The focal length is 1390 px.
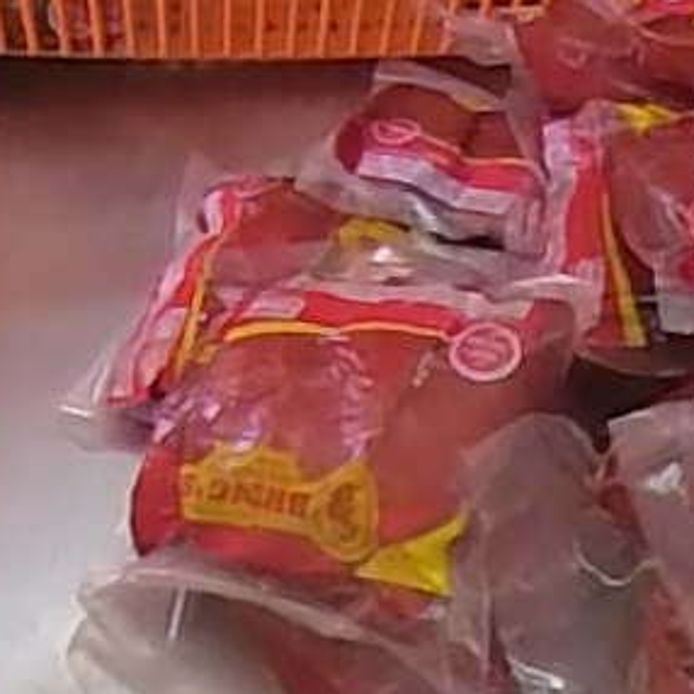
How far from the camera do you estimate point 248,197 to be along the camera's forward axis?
1.844 ft

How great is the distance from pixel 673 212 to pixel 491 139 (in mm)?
128

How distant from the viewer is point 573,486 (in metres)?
0.433

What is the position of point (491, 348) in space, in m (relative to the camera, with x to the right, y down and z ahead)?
(0.045, 0.000, 0.432)

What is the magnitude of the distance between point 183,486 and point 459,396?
9.8 centimetres

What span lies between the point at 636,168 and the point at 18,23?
28.7 centimetres

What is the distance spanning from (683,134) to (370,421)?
0.150 meters

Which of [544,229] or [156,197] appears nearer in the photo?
[544,229]

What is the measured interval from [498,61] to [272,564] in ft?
0.885

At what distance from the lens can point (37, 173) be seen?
2.061ft

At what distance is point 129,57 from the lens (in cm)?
63.2

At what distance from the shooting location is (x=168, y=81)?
2.116 feet

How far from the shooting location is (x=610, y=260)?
1.607ft

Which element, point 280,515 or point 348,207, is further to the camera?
point 348,207

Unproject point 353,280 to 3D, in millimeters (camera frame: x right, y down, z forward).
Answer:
(2, -23, 489)

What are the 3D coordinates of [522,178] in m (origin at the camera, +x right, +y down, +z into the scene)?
(0.070, -0.066, 0.545)

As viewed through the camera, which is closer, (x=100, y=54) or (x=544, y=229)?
(x=544, y=229)

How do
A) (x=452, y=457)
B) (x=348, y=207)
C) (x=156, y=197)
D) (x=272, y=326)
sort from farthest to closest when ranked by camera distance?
(x=156, y=197), (x=348, y=207), (x=272, y=326), (x=452, y=457)

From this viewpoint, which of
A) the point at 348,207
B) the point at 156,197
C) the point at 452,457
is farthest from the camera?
the point at 156,197

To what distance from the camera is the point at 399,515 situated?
415mm

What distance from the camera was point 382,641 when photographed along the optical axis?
1.384ft

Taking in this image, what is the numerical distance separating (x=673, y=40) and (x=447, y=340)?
0.144 m

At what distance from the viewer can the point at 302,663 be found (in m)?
0.455
